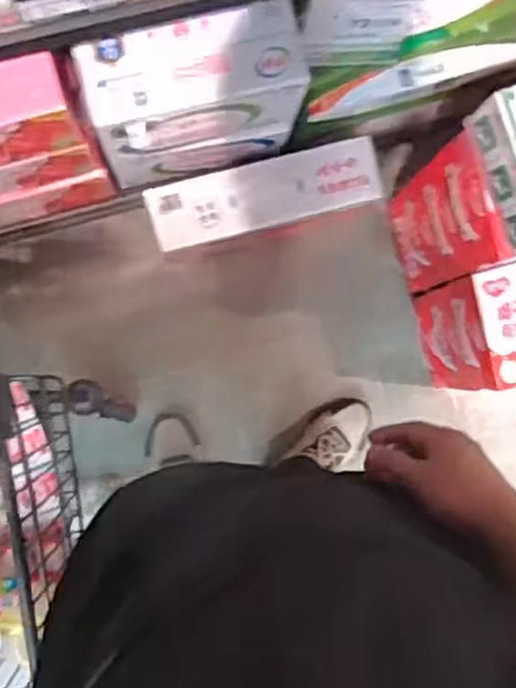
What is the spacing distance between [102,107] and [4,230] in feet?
1.234

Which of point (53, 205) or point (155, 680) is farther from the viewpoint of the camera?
point (53, 205)

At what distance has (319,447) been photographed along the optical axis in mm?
1279

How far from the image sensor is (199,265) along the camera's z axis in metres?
1.295

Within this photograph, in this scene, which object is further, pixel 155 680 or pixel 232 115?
pixel 232 115

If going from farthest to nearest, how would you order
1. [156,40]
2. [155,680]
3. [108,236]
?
[108,236] → [156,40] → [155,680]

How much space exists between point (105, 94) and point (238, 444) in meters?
0.665

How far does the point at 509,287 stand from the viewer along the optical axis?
3.524 ft

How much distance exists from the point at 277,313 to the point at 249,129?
0.375 m

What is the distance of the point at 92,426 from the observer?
1416 millimetres

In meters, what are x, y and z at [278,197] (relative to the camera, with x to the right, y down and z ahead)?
(0.033, -0.219, 1.120)

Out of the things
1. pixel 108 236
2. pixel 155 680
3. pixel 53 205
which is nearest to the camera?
pixel 155 680

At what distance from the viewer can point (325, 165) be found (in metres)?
1.124

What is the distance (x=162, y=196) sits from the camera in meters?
1.130

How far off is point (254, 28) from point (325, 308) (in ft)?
2.042

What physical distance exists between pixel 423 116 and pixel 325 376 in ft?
1.559

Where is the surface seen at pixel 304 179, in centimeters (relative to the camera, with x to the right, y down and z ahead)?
(7.1, -24.4, 111.5)

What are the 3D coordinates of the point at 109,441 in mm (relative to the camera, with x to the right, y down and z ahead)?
(-287, 192, 1414)

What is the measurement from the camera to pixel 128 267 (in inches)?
52.27

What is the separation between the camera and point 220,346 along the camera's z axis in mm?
1328

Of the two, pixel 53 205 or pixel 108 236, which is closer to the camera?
pixel 53 205

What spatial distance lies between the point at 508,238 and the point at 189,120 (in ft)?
1.437

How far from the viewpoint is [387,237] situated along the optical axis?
1.368 metres
